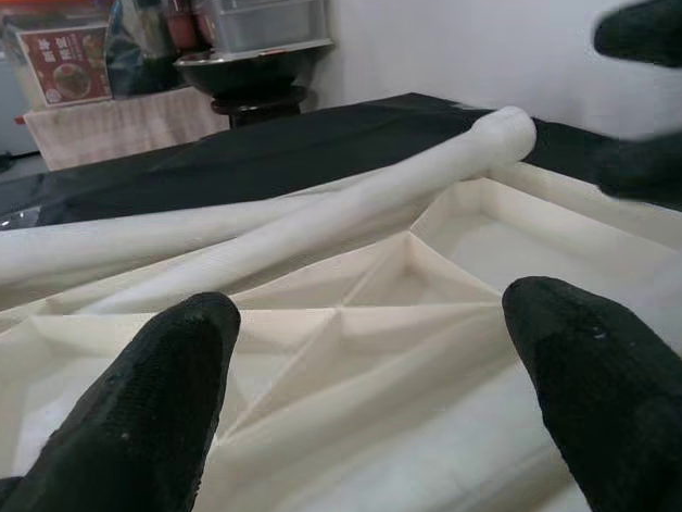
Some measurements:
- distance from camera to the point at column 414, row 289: 29.2 centimeters
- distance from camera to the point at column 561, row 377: 7.8 centimeters
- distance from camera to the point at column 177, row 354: 7.5 centimeters
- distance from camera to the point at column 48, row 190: 55.6 centimeters
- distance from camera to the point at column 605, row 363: 6.7 centimeters
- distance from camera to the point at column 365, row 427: 19.0 centimeters
